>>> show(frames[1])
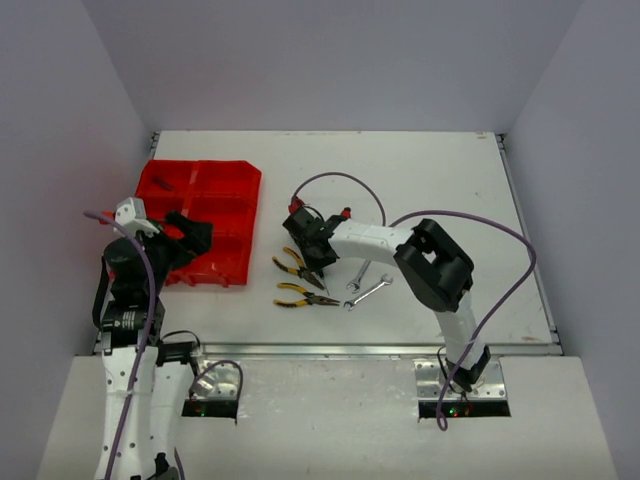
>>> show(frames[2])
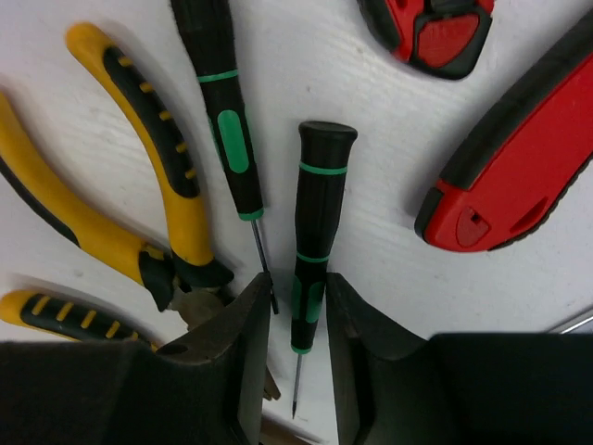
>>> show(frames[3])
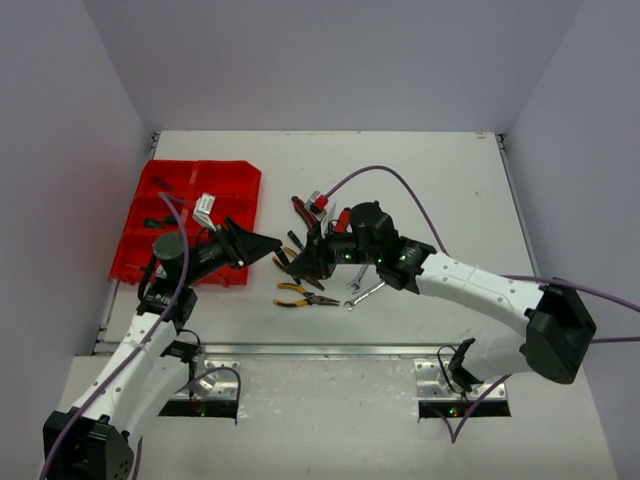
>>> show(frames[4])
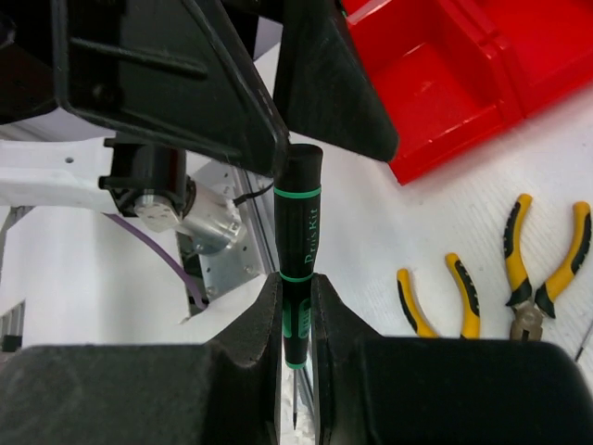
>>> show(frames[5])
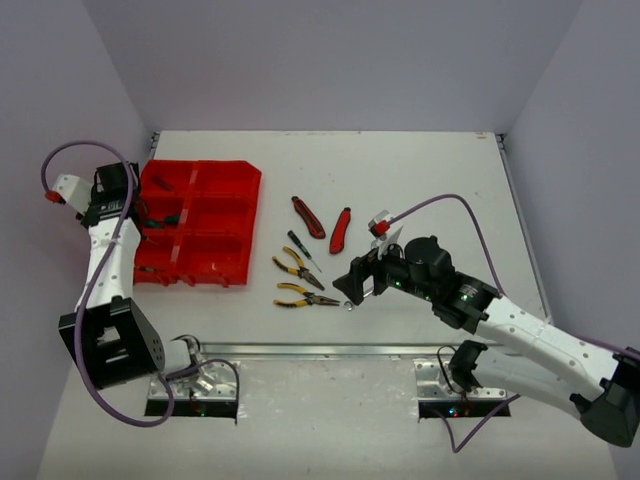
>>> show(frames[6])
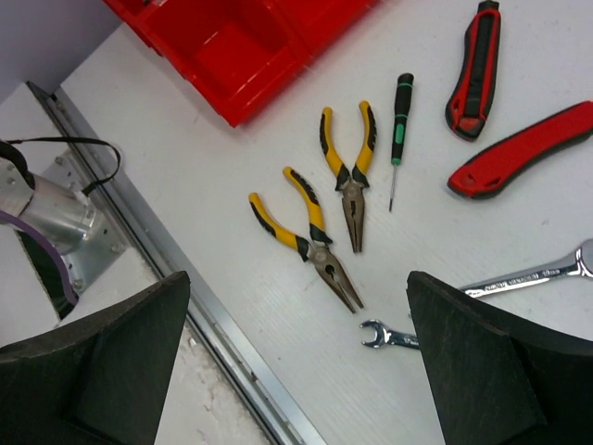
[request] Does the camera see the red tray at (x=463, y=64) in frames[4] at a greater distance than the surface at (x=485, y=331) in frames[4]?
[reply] Yes
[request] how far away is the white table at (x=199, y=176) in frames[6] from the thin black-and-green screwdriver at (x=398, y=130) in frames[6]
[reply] 23.1 centimetres
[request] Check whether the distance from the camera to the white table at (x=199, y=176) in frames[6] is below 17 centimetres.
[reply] No
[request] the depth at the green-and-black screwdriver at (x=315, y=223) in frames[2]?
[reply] 12.7 centimetres
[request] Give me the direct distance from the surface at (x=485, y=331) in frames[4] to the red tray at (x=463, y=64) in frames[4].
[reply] 25.2 centimetres
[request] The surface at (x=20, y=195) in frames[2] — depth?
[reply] 12.0 centimetres
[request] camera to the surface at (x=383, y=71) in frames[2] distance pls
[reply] 12.1 centimetres
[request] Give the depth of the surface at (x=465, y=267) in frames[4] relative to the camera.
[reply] 32.5 centimetres
